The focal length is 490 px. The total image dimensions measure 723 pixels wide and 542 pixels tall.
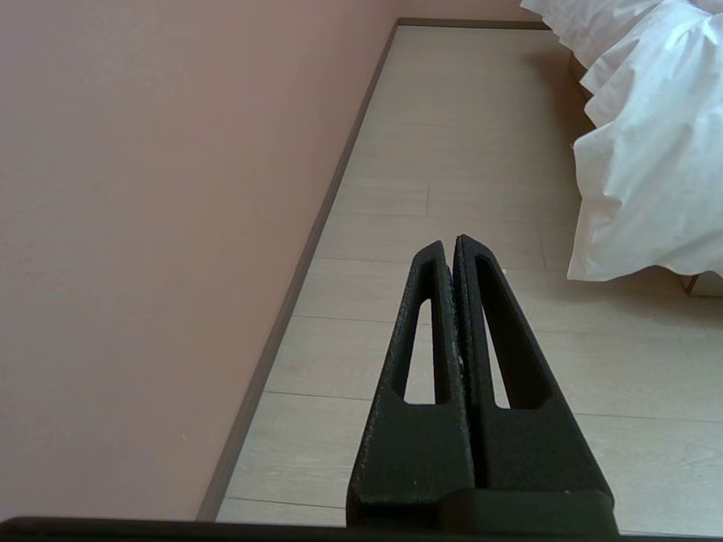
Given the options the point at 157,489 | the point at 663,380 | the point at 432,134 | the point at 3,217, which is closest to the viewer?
the point at 3,217

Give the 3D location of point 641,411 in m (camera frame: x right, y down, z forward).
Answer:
(0.481, 0.242, 0.802)

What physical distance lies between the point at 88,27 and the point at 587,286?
0.979m

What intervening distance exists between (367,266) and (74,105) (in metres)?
0.771

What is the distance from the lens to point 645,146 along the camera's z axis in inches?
28.51

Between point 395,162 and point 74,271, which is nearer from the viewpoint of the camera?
point 74,271

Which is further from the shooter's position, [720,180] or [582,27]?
[582,27]

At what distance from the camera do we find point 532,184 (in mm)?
1385

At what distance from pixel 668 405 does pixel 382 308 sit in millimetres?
559

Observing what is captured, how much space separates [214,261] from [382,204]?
2.350ft

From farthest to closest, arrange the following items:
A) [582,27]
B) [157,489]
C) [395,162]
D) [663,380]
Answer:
[395,162] → [582,27] → [663,380] → [157,489]

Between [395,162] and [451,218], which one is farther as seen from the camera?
[395,162]

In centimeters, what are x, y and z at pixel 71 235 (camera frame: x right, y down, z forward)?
(-23.5, -2.9, 42.6)

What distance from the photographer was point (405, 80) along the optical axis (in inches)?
81.35

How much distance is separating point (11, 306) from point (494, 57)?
2329 mm

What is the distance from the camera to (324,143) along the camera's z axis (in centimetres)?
126.2

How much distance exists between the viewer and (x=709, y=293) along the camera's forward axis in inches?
39.10

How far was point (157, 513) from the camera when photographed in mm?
584

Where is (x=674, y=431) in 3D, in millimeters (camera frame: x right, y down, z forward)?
(519, 267, 767)

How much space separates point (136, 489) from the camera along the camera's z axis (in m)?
0.538

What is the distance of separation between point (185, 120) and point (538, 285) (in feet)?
2.563

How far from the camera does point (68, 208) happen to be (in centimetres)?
42.1

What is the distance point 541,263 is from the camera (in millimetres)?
1118
